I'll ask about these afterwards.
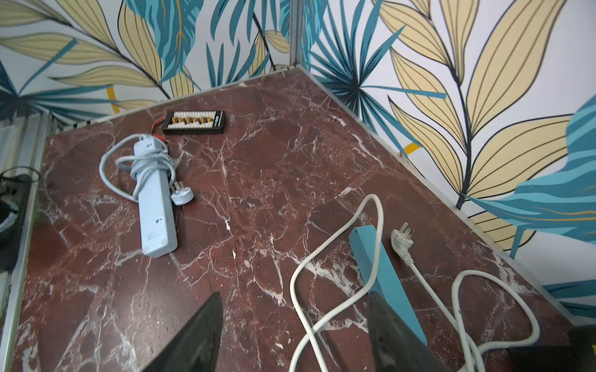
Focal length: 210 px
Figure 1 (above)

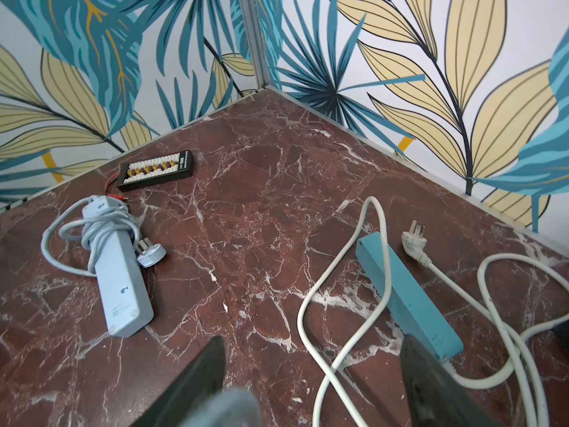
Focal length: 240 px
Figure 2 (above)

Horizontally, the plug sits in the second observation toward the left.
